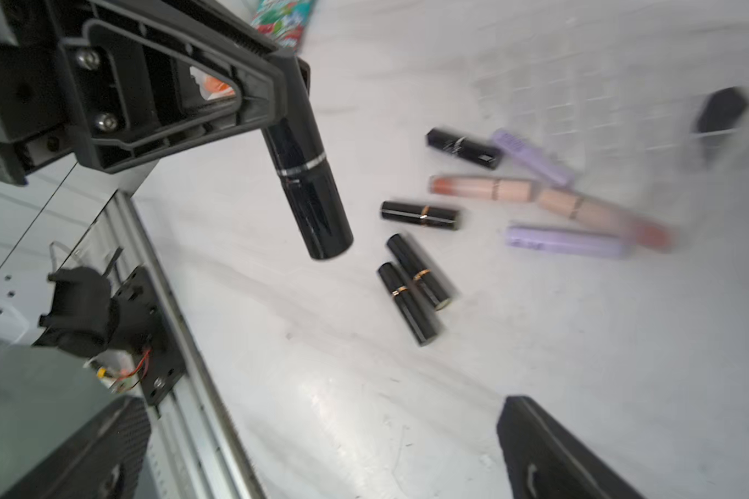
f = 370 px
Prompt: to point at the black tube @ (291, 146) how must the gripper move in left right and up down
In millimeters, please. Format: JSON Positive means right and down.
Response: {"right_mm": -13, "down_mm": -43}

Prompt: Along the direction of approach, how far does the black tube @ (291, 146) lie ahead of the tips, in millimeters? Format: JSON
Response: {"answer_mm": 74}

